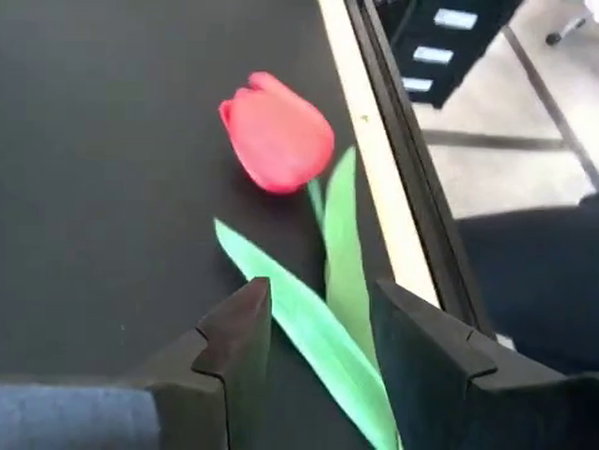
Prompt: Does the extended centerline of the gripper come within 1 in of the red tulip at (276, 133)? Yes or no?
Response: no

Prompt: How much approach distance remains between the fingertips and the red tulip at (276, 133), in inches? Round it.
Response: 2

